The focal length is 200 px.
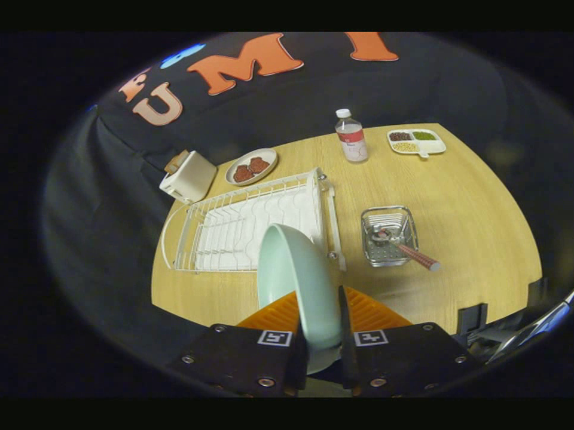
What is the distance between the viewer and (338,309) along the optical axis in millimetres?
101

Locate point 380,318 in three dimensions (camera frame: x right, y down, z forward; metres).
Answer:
(0.048, 0.065, 0.083)

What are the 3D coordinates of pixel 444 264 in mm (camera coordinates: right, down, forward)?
(287, 104, 265)

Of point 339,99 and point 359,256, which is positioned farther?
point 339,99

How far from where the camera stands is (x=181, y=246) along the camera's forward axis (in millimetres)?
478

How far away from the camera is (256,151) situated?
0.66 metres

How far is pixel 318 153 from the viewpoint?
55.7 centimetres

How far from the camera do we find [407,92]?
427 millimetres

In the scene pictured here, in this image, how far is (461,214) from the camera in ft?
0.96

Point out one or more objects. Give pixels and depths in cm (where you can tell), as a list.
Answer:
- dish rack (243, 230): 49.8 cm
- plate (296, 281)

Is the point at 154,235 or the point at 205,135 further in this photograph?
the point at 154,235

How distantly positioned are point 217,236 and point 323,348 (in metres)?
0.49

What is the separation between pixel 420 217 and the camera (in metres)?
0.34

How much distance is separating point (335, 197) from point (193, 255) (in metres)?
0.44

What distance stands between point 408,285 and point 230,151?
780mm

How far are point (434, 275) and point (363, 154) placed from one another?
361mm

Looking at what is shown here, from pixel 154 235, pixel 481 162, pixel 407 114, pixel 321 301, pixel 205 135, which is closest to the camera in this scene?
pixel 321 301

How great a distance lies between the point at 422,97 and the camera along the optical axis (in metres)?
0.42
